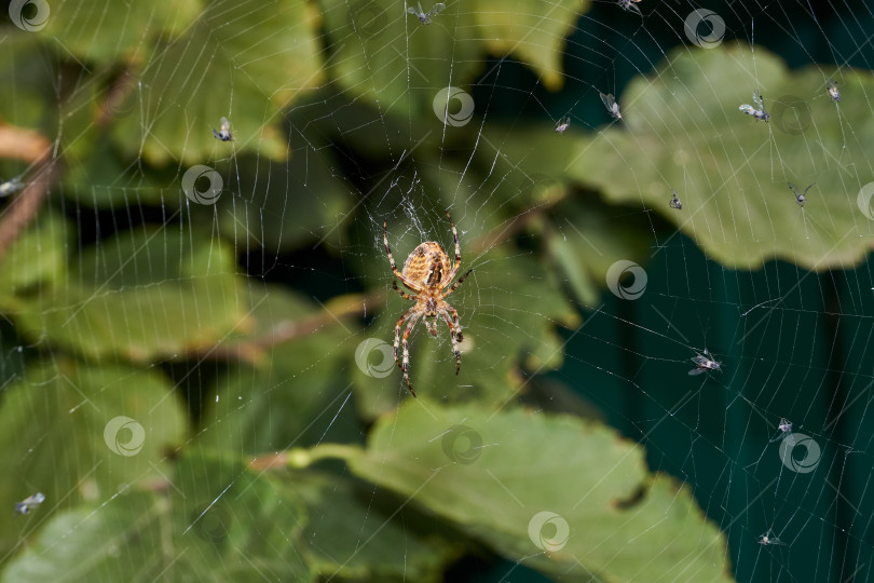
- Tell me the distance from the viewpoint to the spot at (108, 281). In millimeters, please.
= 173
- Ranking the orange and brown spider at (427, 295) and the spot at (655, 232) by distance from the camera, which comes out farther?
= orange and brown spider at (427, 295)
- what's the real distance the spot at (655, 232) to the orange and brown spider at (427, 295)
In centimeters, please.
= 5.2
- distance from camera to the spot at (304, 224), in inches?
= 6.9
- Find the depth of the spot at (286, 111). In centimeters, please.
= 16.9
